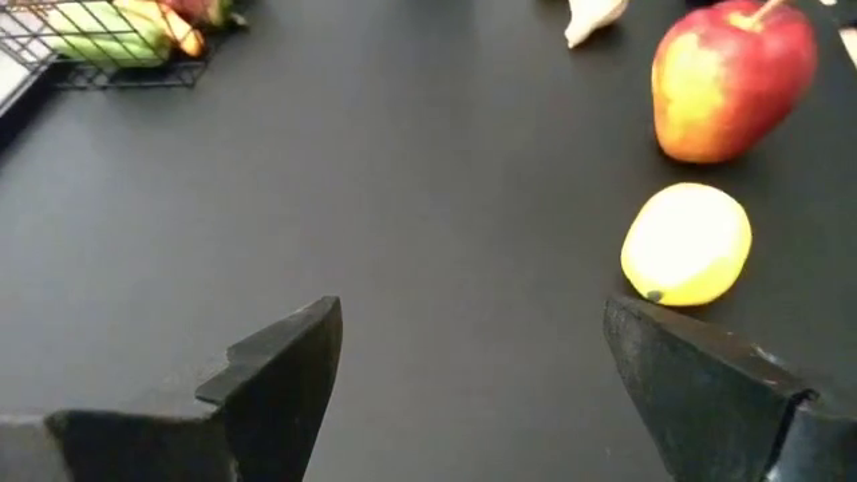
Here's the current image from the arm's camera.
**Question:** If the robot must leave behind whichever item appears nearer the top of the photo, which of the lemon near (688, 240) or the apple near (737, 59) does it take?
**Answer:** the lemon

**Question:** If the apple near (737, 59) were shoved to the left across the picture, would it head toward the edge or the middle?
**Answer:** the middle

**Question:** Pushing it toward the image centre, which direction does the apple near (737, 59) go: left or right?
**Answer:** left

